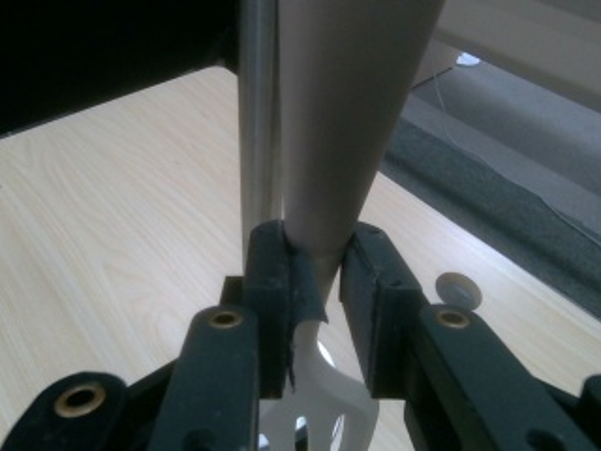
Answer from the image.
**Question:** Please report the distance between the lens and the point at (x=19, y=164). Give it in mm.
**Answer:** ~501 millimetres

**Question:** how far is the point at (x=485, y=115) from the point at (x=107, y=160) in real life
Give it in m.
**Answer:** ~1.862 metres

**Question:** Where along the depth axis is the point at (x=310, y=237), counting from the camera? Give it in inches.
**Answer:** ~3.6 inches

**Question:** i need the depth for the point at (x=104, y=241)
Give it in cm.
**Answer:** ~43.8 centimetres

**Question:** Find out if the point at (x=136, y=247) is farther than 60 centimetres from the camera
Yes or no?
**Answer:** no

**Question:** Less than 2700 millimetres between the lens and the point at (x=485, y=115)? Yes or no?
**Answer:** yes

